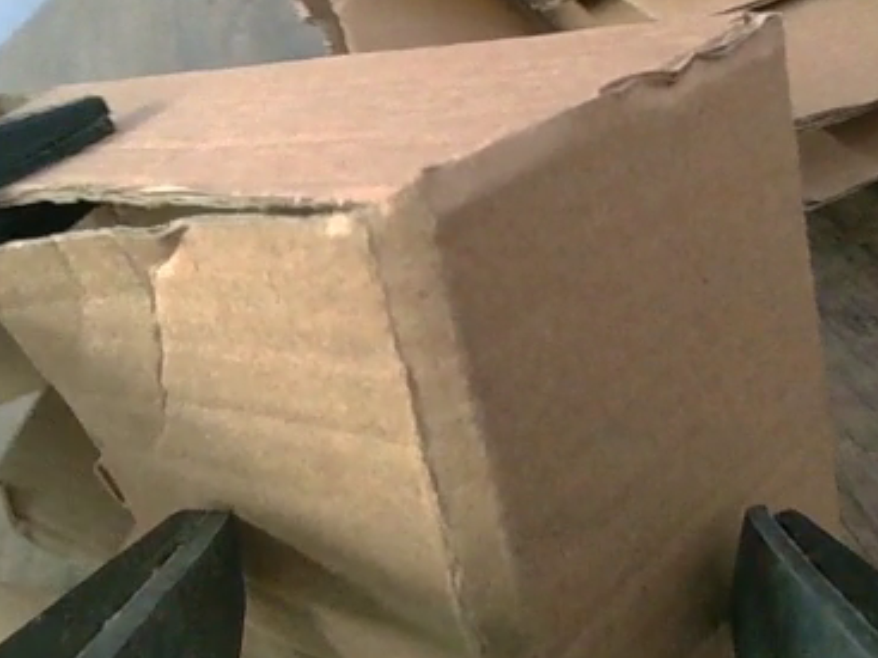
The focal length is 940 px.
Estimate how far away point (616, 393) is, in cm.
7.8
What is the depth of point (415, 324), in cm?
6.6
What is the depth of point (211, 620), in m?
0.072
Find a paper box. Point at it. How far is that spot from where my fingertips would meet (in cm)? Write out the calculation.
Where the fingertips would meet: pixel (487, 564), depth ~ 9.5 cm
Paper box: pixel (453, 312), depth ~ 6.5 cm
Forward = object depth - fingertip depth = 6.5 - 9.5 = -3.0 cm
Right of the fingertips ~ -0.3 cm
Down from the fingertips ~ -2.8 cm
Straight-line distance = sqrt(forward**2 + right**2 + down**2) = sqrt((-3.0)**2 + (-0.3)**2 + (-2.8)**2) = 4.1 cm
